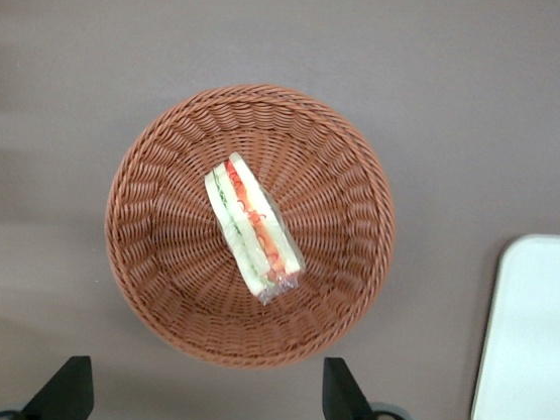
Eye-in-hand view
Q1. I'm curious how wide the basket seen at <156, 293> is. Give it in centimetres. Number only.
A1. 29.1

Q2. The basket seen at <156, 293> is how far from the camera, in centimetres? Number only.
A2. 43.6

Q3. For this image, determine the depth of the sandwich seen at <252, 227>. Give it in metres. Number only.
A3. 0.351

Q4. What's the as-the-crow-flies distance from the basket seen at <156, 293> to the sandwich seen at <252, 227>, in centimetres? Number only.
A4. 15.2

